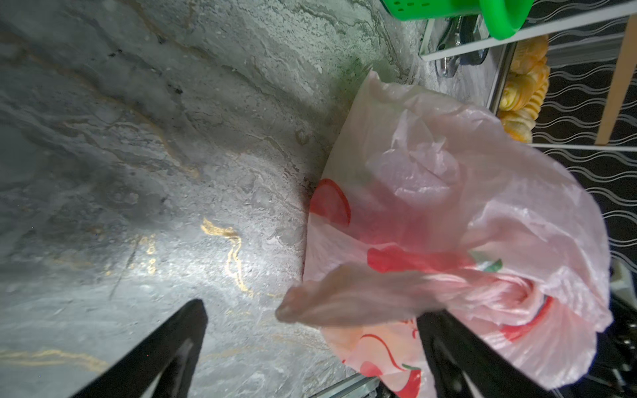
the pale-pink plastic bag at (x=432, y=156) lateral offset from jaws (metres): right 0.078
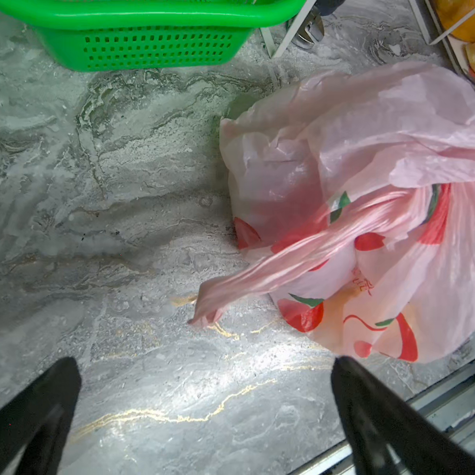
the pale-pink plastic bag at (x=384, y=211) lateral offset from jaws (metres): right 0.106
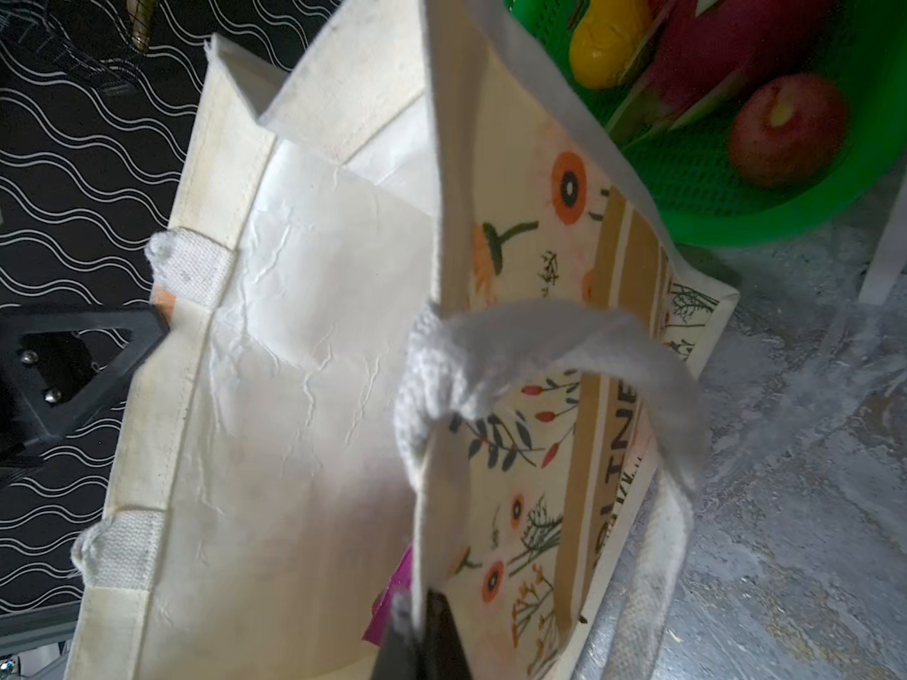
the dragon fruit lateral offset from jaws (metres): right 0.198
